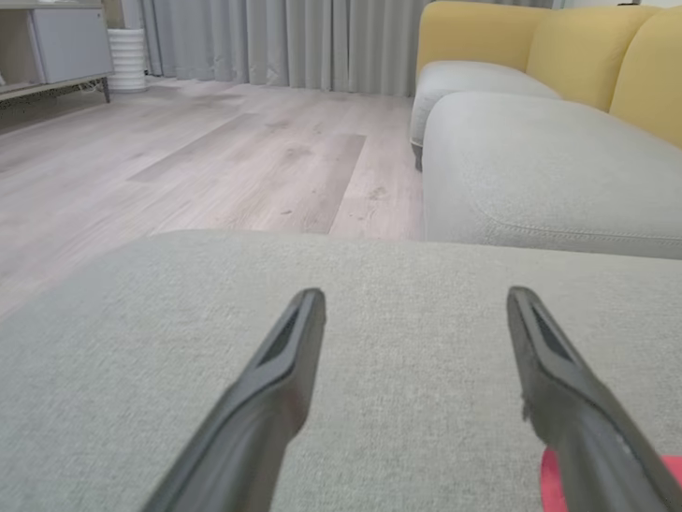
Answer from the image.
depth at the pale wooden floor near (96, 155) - 1.875 metres
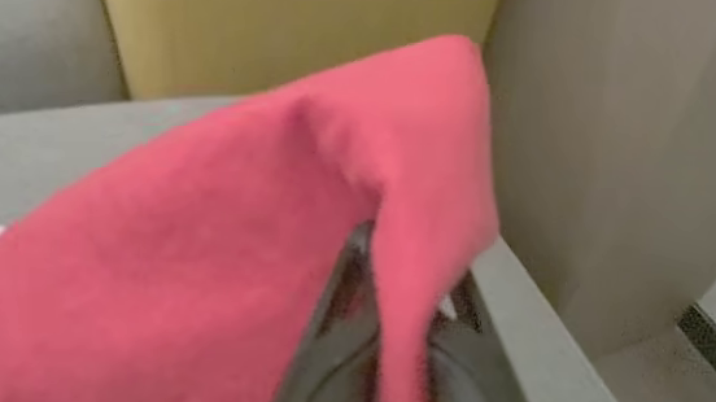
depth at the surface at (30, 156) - 0.335 metres
